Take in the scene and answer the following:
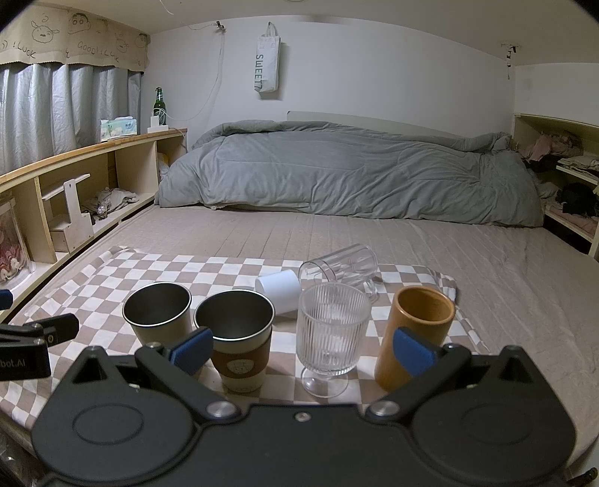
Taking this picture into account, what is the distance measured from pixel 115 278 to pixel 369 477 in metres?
0.606

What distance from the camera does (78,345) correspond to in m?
0.314

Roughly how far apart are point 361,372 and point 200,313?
21.3cm

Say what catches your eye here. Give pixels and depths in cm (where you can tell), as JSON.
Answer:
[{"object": "white cup", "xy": [279, 287], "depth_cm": 40.9}, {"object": "grey duvet", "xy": [337, 180], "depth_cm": 110.8}, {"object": "checkered cloth", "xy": [157, 270], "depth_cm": 53.1}, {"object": "orange cup", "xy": [416, 330]}, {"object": "clear glass mug", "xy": [344, 264]}, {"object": "ribbed goblet", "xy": [331, 330], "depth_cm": 24.9}]

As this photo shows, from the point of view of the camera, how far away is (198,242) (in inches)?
32.51

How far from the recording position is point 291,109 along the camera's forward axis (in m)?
1.314

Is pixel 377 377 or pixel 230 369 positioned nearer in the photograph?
pixel 230 369

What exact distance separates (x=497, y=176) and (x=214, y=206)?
1403mm

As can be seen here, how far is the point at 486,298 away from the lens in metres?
0.610

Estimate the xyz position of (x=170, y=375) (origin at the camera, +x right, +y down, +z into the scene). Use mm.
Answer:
(-37, 32, 66)

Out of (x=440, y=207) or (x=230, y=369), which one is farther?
(x=440, y=207)

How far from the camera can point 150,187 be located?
1.138m

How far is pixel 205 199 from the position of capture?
1.089 meters

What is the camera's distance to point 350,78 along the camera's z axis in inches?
48.37

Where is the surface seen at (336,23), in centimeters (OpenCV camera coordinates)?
(16.2, -124.9, 107.2)

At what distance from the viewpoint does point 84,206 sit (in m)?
0.854

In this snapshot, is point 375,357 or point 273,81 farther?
point 273,81

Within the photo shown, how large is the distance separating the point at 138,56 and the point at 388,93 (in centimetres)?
141.6
